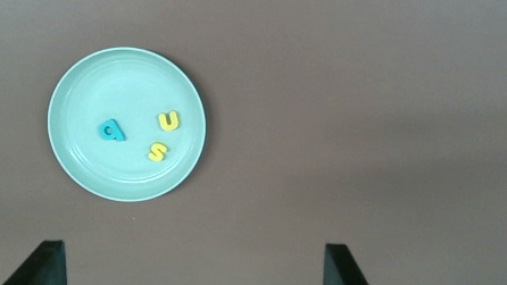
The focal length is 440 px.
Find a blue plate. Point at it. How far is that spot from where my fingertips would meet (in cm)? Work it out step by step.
Where the fingertips would meet: at (199, 253), depth ≈ 16.4 cm
Blue plate: at (125, 85), depth ≈ 56.2 cm
Ahead = object depth - fingertip depth = 56.2 - 16.4 = 39.8 cm
Right of the fingertips ≈ -12.0 cm
Down from the fingertips ≈ -7.0 cm
Total distance = √(ahead² + right² + down²) = √(39.8² + (-12.0)² + (-7.0)²) = 42.2 cm
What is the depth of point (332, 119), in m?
0.572
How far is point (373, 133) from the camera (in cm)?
57.4
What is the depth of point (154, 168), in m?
0.577
